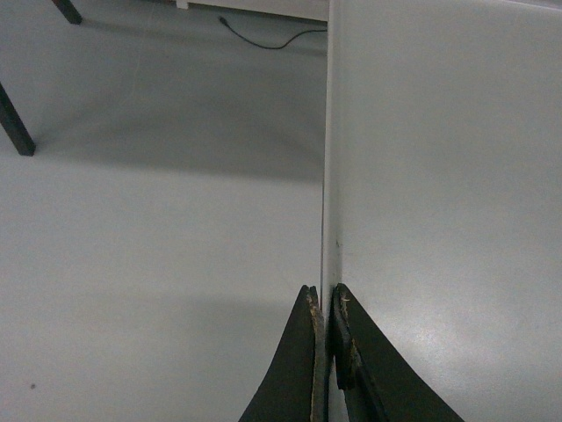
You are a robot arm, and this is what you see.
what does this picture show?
it shows dark gripper fingers at the edge of a big pale panel, with a mostly empty grey surface to the left.

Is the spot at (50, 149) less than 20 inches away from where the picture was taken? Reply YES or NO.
NO

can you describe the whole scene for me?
the view looks down over a plain, pale grey surface, with a large smooth light panel filling the right side. dark gripper fingers come up from the bottom edge, close to the panel's edge. near the top there's a thin dark cable, and a couple of dark leg-like pieces show at the upper left.

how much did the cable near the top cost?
i can't tell what the cable cost from a photo.

